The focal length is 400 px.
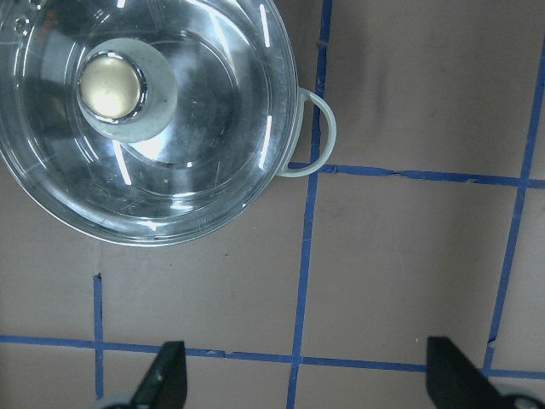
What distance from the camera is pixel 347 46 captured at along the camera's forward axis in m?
0.423

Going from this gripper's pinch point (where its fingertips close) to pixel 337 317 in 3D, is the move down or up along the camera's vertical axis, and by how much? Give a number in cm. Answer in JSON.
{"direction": "down", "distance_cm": 8.0}

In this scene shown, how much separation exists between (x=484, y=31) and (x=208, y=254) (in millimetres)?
391

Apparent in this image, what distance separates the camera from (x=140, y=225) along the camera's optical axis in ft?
1.110

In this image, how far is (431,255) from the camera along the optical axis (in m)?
0.467

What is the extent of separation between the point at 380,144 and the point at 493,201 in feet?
0.484

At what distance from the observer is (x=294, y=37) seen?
423mm

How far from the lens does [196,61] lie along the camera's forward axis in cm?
37.3

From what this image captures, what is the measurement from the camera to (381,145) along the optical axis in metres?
0.443

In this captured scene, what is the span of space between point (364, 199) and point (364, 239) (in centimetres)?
4.7

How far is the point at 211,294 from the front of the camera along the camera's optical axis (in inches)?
18.90

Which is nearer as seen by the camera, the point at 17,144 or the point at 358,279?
the point at 17,144

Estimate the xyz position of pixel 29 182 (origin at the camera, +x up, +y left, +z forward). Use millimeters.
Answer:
(18, 201, 325)

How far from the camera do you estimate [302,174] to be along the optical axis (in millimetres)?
330

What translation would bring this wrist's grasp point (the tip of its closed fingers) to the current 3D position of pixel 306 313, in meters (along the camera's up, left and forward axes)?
(-0.076, -0.028, 0.323)

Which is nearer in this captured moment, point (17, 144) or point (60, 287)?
point (17, 144)

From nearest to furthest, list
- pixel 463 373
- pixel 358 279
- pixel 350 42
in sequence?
pixel 463 373
pixel 350 42
pixel 358 279

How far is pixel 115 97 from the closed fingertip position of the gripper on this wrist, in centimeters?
18.7

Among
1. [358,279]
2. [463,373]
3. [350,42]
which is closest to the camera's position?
[463,373]

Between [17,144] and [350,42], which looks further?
[350,42]

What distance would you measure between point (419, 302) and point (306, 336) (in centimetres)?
14.4

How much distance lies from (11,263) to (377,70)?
0.483 meters

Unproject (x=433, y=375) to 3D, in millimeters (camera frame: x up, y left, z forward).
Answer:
(-60, -56, 139)

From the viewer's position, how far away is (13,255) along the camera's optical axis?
475mm

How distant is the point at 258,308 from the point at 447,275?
230mm

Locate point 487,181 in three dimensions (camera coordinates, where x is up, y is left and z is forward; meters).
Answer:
(0.026, -0.242, 0.449)

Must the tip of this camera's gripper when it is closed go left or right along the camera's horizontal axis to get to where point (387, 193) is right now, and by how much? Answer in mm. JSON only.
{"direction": "right", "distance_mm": 118}
